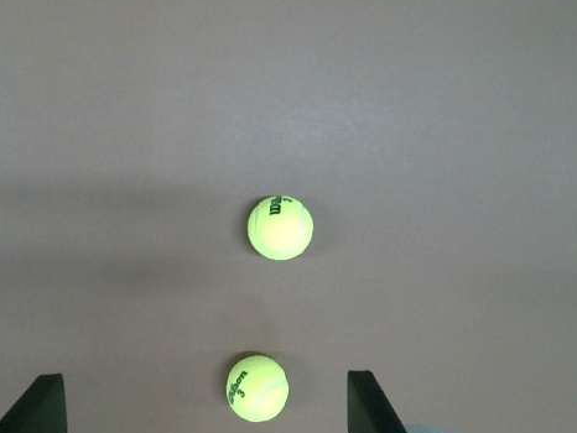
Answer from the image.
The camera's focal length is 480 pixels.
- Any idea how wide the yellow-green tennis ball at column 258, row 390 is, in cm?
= 6.4
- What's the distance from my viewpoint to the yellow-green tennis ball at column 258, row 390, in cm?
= 49.5
